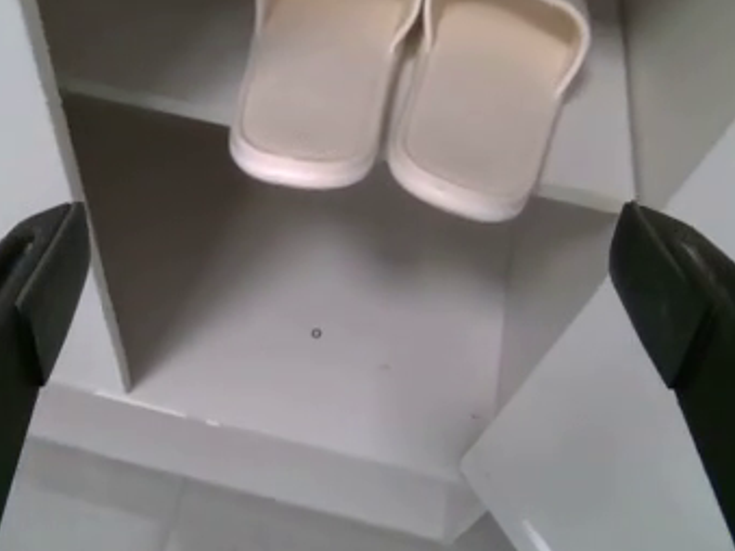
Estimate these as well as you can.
Query: What's the range from the camera to pixel (230,513)?
A: 24.1 inches B: 7.8 inches C: 42.5 inches D: 13.7 inches
Result: A
Query: What's the range from the camera to pixel (447,332)?
A: 95.8 inches B: 10.4 inches C: 21.8 inches D: 45.7 inches
Result: C
Query: What's the range from the camera to pixel (16,96)?
A: 11.1 inches B: 5.4 inches C: 22.5 inches
Result: A
